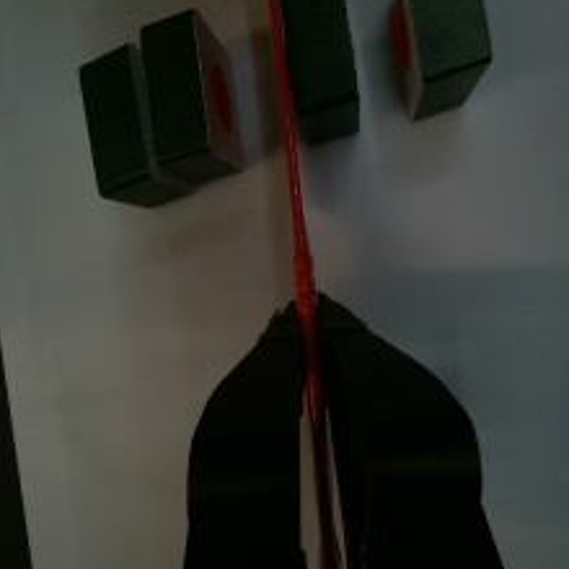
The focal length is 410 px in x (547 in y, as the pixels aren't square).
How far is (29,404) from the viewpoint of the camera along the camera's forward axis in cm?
20.5

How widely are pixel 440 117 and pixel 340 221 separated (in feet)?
0.166

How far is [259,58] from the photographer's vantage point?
0.567 ft

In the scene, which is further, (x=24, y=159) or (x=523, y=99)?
(x=24, y=159)

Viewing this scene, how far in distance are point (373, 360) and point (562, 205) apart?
0.109 metres

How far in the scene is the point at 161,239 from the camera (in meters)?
0.186

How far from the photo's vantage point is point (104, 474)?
19.8 cm

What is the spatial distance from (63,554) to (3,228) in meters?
0.126

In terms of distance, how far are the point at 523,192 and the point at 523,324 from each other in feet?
0.127

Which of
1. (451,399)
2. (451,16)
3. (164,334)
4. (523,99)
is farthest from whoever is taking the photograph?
(164,334)

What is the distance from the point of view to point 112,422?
0.641 ft

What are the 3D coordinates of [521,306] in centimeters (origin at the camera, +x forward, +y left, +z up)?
(15.6, -9.3, -0.6)

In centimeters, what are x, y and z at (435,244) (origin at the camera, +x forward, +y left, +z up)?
(16.2, -6.1, 1.2)

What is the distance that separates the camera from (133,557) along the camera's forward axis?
196mm

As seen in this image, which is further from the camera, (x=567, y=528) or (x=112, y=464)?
(x=112, y=464)

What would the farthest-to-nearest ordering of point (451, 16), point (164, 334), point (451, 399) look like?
point (164, 334) → point (451, 16) → point (451, 399)

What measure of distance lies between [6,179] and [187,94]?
121mm

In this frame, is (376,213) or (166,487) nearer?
(376,213)

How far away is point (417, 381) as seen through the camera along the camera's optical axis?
85mm

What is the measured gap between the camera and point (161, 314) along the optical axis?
18.8 centimetres

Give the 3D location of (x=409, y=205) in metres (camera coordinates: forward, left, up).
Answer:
(0.163, -0.051, 0.024)

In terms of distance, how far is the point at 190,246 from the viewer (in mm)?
183

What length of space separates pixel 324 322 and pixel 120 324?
11.7cm
